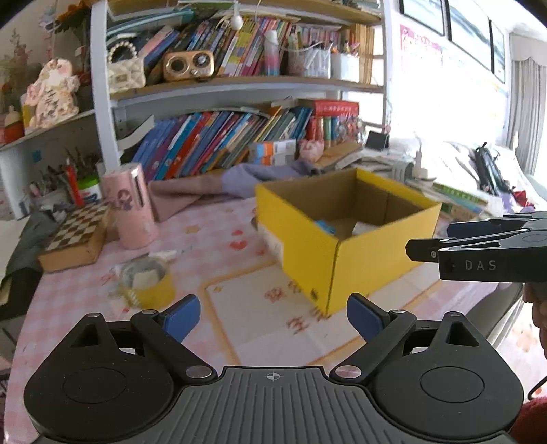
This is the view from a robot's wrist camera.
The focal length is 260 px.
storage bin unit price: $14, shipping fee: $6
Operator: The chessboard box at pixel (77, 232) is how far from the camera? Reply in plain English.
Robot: In camera coordinates, the chessboard box at pixel (77, 232) has a depth of 44.5 centimeters.
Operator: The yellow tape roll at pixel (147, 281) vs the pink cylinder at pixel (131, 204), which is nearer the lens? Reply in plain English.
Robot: Between the pink cylinder at pixel (131, 204) and the yellow tape roll at pixel (147, 281), the nearer to the camera turns out to be the yellow tape roll.
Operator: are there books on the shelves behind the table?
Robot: Yes, there are rows of books on the shelves.
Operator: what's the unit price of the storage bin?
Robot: $14
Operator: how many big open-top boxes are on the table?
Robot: just one
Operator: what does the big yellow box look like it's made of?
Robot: It looks like cardboard.
